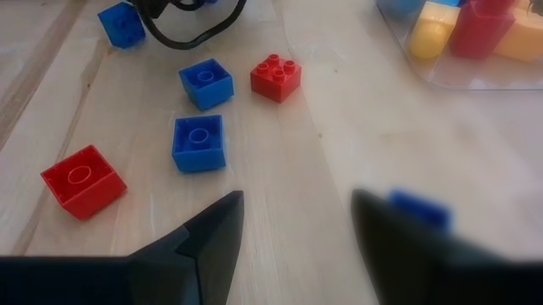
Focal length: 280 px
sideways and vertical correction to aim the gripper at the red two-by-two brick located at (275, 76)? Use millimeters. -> Depth aside, aligning with the red two-by-two brick located at (275, 76) needs a move of 9 mm to the left and 36 mm up.
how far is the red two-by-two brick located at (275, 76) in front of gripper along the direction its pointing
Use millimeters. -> The approach depth from the fingertips to the red two-by-two brick located at (275, 76) is about 133 mm.
